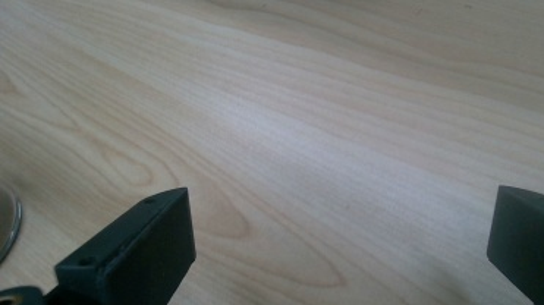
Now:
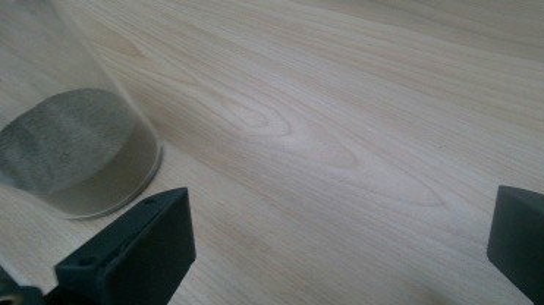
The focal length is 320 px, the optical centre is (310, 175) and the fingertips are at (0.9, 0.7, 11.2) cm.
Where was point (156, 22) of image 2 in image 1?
[39, 48]
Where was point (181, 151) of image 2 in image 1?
[45, 221]
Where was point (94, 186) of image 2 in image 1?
out of view
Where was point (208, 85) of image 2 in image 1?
[90, 131]
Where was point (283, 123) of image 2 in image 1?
[170, 180]
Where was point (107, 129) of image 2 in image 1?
out of view
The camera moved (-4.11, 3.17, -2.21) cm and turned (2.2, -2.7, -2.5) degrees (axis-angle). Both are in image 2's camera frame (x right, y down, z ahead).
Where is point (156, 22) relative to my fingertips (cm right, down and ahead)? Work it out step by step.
Same point in image 1: (39, 48)
Lens distortion: small
Corrected for the turn = (39, 48) rotated by (-2.2, 2.7, 2.5) degrees = (73, 56)
Parallax in x = 73 − 156 = -83 px
Pixels from centre = 73 − 310 = -237 px
Depth = (focal length × move right − pixels from centre × move ahead) / parallax = (320 × (-4.11) − (-237) × (-2.21)) / (-83) = (-1315.2 − 523.77) / (-83) = -1838.97 / (-83) = 22.2 cm
Right of the camera = (x − centre x) × depth / focal length = (156 − 310) × 22.2 / 320 = -10.7 cm
Down from the camera = (y − centre y) × depth / focal length = (22 − 175) × 22.2 / 320 = -10.6 cm
Offset = (right, down, depth) − fingertips = (-10.7, -10.6, 22.2) − (0.9, 0.7, 11.2) = (-11.6, -11.3, 11.0) cm
Between the fingers? no
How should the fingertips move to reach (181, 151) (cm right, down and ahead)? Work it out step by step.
Same point in image 1: (45, 221)
Lens distortion: small
Corrected for the turn = (45, 221) rotated by (-2.2, 2.7, 2.5) degrees = (66, 221)
Parallax in x = 66 − 181 = -115 px
Pixels from centre = 66 − 310 = -244 px
Depth = (focal length × move right − pixels from centre × move ahead) / parallax = (320 × (-4.11) − (-244) × (-2.21)) / (-115) = (-1315.2 − 539.24) / (-115) = -1854.44 / (-115) = 16.1 cm
Right of the camera = (x − centre x) × depth / focal length = (181 − 310) × 16.1 / 320 = -6.5 cm
Down from the camera = (y − centre y) × depth / focal length = (151 − 175) × 16.1 / 320 = -1.2 cm
Offset = (right, down, depth) − fingertips = (-6.5, -1.2, 16.1) − (0.9, 0.7, 11.2) = (-7.4, -1.9, 4.9) cm
Between the fingers? no
